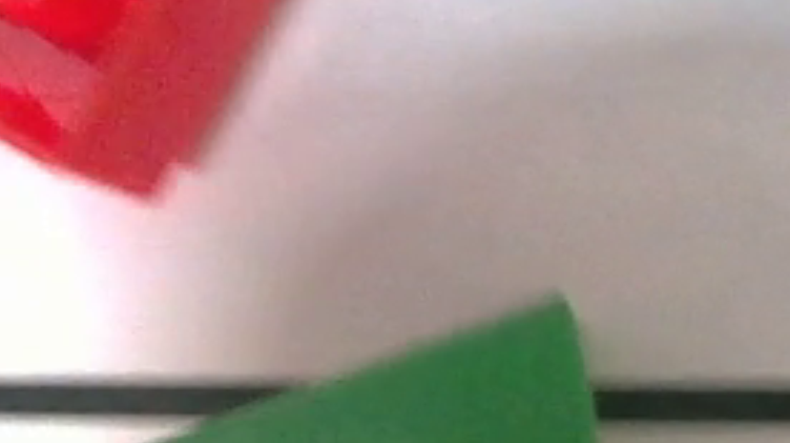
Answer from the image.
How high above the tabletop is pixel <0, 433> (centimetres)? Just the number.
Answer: 0.0
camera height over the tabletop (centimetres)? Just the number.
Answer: 10.6
